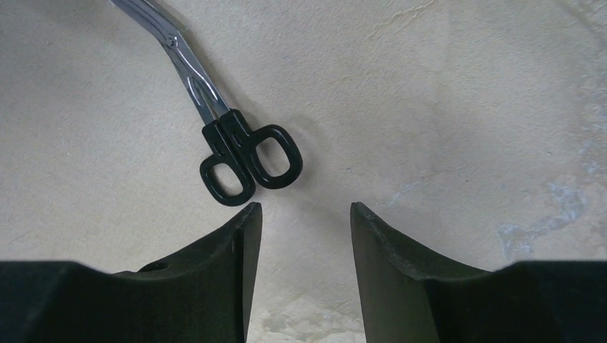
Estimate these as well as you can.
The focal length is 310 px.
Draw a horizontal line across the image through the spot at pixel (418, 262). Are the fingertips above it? yes
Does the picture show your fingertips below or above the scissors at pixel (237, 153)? below
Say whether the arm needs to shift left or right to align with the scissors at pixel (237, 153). left
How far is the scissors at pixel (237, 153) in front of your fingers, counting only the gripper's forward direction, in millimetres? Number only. 38
